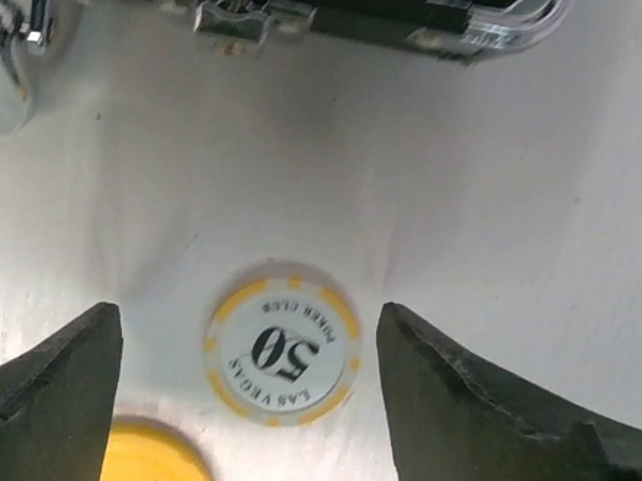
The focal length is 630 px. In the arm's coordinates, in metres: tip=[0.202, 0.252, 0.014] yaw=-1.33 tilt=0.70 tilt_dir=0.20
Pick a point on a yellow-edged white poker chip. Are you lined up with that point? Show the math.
Yellow-edged white poker chip: pixel (283, 337)
Spot straight below the gripper: (249, 303)
Error right in the picture: about 0.009 m
Error up in the picture: about -0.009 m
Picture right, in the arm's axes = (cos(yaw), sin(yaw)) = (cos(-1.33), sin(-1.33)) = (0.238, -0.971)
Picture up, in the arm's axes = (-sin(yaw), cos(yaw)) = (0.971, 0.238)
Move = error right * picture right + error up * picture up = 0.009 * (0.238, -0.971) + (-0.009) * (0.971, 0.238) = (-0.007, -0.011) m
Target = tip + move = (0.202, 0.252) + (-0.007, -0.011) = (0.195, 0.241) m
Distance to move = sqrt((-0.007)^2 + (-0.011)^2) = 0.013 m
Lined up (within 0.02 m)? 0.013 < 0.02, so yes
